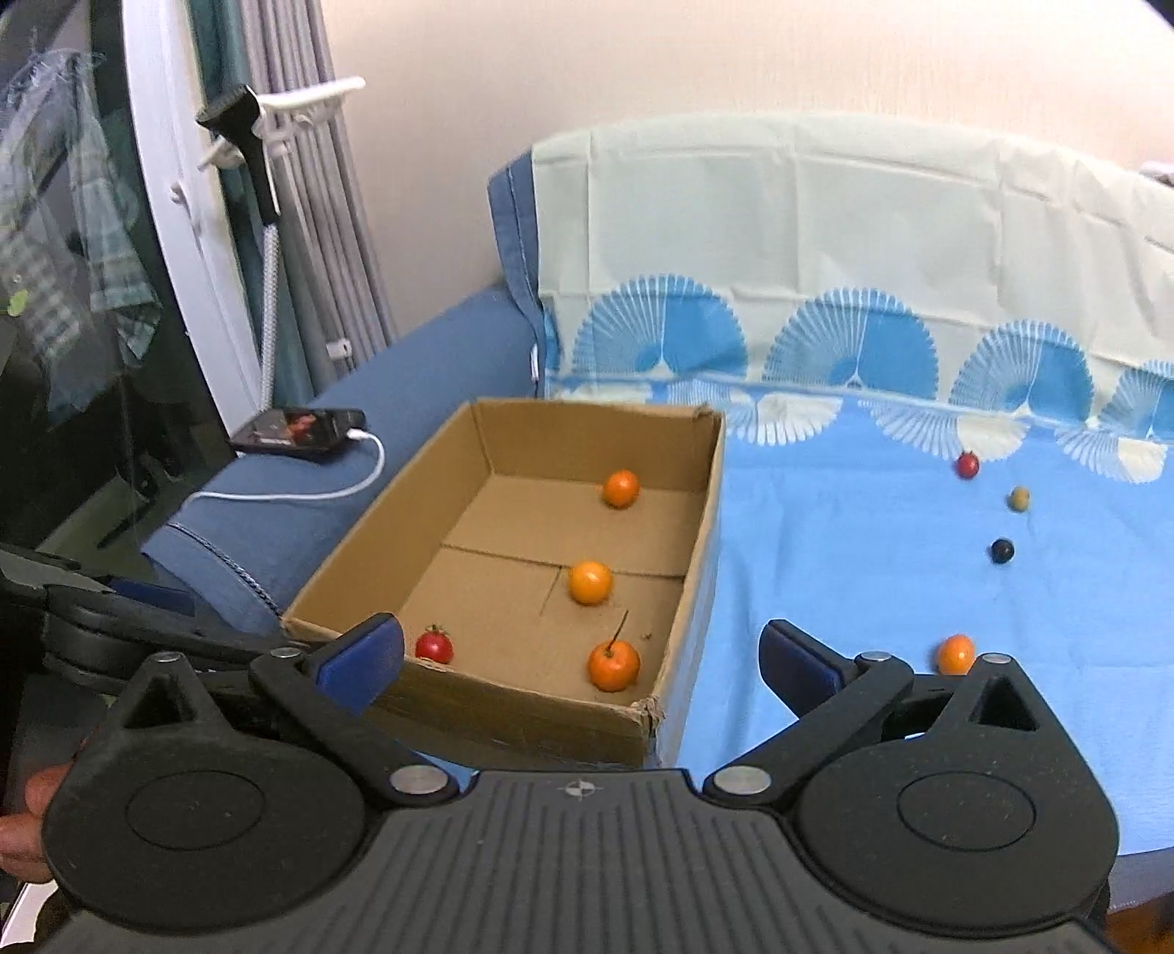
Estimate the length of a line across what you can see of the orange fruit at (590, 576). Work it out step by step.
Physical size: about 3.8 cm
Edge pixels: (590, 561), (590, 605)
Size in pixels = 605 - 561 = 44 px
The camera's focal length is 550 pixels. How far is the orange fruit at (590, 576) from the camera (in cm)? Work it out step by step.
Depth = focal length * physical size / size in pixels = 550 * 3.8 / 44 = 47.5 cm
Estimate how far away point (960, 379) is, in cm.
65.7
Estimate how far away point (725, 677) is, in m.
0.418
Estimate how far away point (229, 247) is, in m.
0.899
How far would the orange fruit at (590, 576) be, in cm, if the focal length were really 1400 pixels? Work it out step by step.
Depth = focal length * physical size / size in pixels = 1400 * 3.8 / 44 = 120.9 cm
